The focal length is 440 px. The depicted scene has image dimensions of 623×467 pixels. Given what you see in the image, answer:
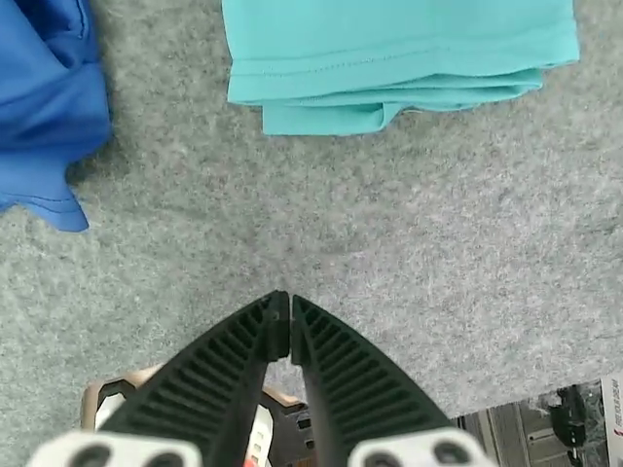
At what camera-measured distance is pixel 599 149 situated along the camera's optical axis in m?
0.233

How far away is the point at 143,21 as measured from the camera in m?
0.201

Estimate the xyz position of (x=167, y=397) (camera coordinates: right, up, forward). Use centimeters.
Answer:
(-3.1, -3.3, 8.8)

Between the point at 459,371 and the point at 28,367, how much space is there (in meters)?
0.255

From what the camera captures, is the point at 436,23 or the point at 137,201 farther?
the point at 137,201

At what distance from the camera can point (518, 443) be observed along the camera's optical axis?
1.313 meters

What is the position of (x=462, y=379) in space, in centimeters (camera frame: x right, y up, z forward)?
(8.8, -9.1, 27.4)

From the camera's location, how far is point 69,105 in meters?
0.202

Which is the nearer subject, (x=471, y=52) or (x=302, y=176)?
(x=471, y=52)

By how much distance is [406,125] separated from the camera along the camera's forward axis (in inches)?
8.76

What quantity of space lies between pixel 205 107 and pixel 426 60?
10.5 cm

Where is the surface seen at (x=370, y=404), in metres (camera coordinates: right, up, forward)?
(0.010, -0.035, 0.090)

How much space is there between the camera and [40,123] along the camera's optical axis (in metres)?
0.205

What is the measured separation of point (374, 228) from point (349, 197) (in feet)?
0.073

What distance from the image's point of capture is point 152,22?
20.1cm

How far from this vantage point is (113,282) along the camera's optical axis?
9.44 inches

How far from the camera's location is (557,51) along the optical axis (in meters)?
0.186

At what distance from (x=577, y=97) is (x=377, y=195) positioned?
112 mm

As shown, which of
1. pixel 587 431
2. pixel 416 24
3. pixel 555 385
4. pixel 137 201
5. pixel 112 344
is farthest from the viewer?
pixel 587 431

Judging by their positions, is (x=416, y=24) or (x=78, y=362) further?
(x=78, y=362)

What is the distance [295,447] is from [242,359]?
0.206 metres

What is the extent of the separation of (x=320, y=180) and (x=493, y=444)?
4.531ft

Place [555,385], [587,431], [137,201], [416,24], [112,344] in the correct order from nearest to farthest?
[416,24] < [137,201] < [112,344] < [555,385] < [587,431]
